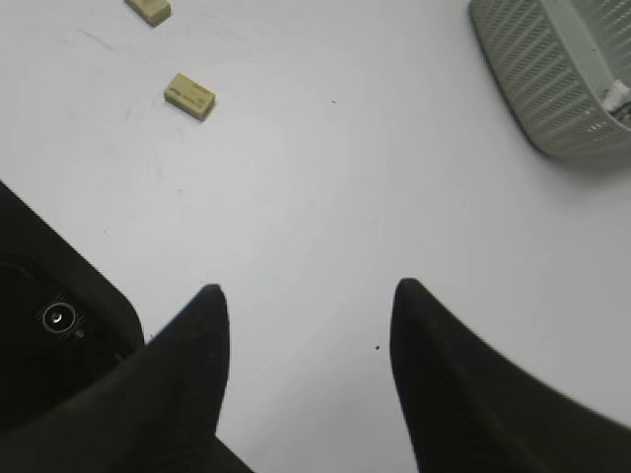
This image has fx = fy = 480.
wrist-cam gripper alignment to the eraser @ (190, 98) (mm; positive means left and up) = 86, 5
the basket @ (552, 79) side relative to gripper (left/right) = right
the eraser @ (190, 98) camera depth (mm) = 364
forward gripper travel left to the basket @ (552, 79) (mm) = 277
